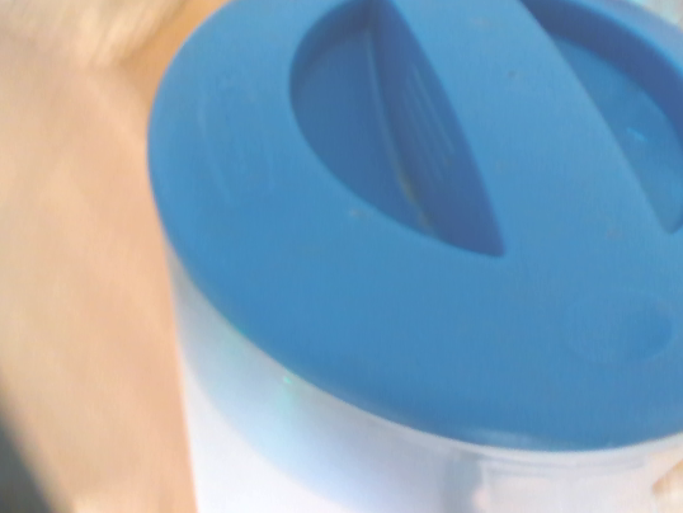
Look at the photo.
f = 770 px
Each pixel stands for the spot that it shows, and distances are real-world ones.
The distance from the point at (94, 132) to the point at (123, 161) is 2.6 cm.
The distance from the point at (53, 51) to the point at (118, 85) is 4.6 cm.
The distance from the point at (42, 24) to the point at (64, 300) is 17.9 cm.
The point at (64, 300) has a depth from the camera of 43.7 cm.
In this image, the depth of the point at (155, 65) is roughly 48.3 cm.
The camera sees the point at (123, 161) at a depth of 46.3 cm.
